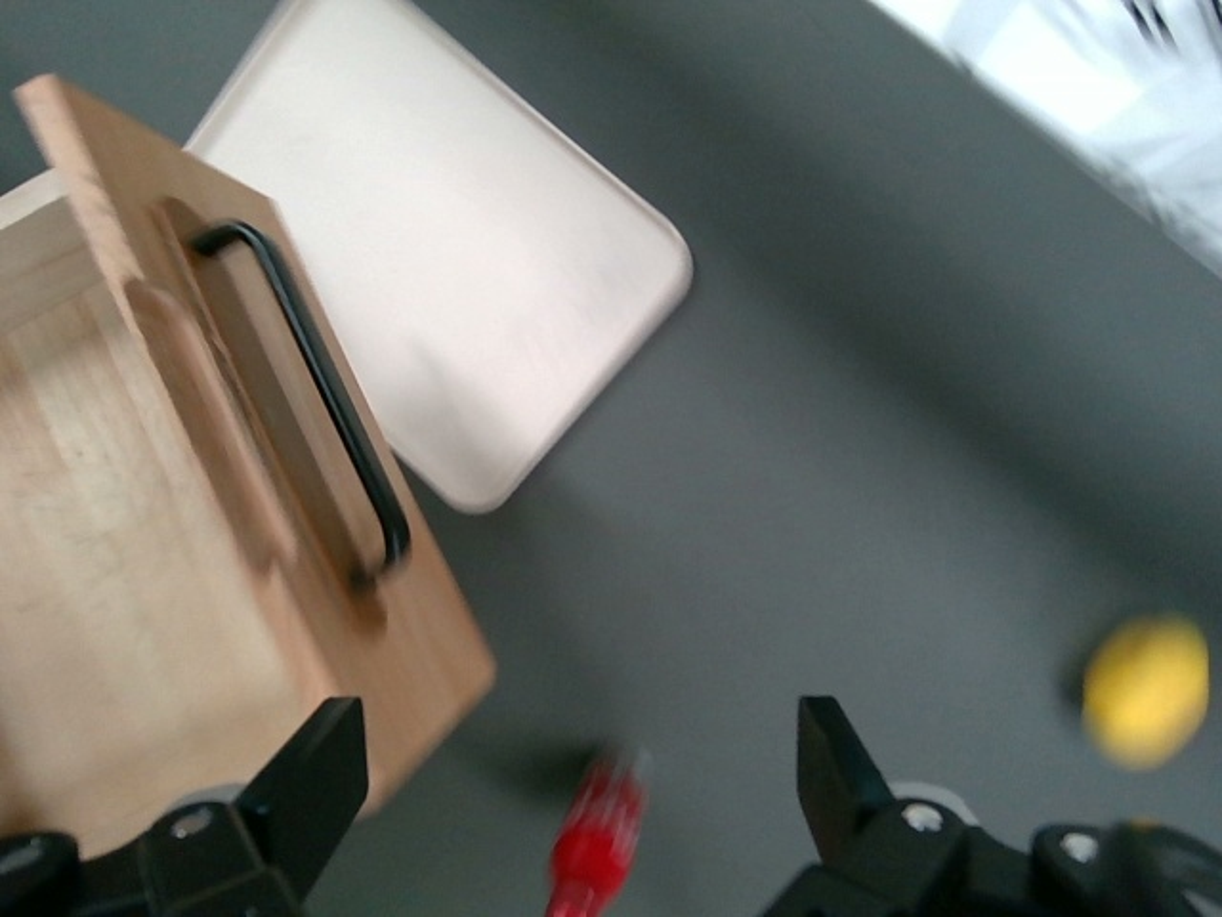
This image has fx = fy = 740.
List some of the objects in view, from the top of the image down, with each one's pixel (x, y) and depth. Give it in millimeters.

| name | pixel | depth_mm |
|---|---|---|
| clear plastic bag | [1133, 86] | 507 |
| white rectangular tray | [482, 277] | 575 |
| wooden drawer | [210, 535] | 352 |
| yellow ball | [1146, 688] | 477 |
| red bottle | [592, 853] | 456 |

